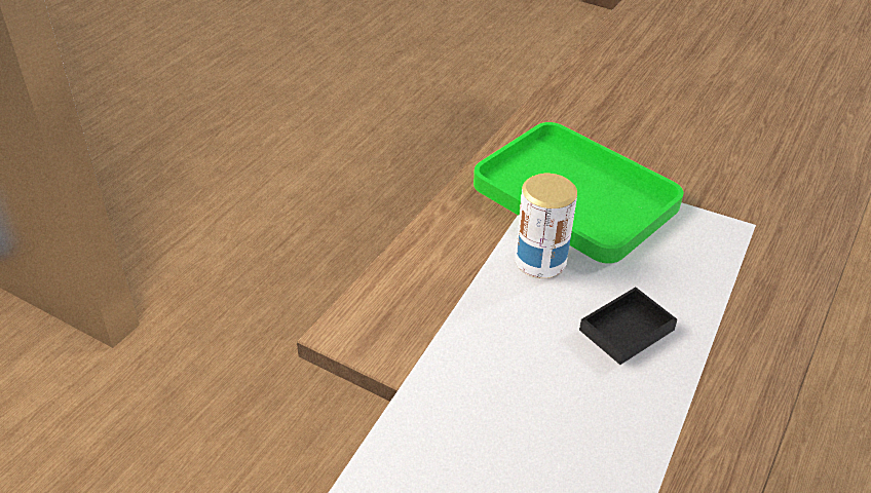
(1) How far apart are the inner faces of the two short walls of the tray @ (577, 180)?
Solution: 235 mm
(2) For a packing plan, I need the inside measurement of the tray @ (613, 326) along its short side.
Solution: 60 mm
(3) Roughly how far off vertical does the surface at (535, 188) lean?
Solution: 90°
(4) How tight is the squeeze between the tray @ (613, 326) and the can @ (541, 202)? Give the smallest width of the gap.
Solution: 82 mm
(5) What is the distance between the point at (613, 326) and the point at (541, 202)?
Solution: 171 mm
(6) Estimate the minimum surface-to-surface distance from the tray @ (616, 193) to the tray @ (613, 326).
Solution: 64 mm
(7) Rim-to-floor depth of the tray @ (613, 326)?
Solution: 15 mm
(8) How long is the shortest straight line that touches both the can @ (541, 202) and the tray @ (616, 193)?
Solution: 20 mm
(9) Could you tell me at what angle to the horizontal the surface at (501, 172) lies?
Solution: 0°
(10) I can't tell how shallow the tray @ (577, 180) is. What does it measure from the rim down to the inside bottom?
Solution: 19 mm
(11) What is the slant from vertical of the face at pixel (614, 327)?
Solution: 90°
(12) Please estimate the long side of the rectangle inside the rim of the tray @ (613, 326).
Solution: 85 mm
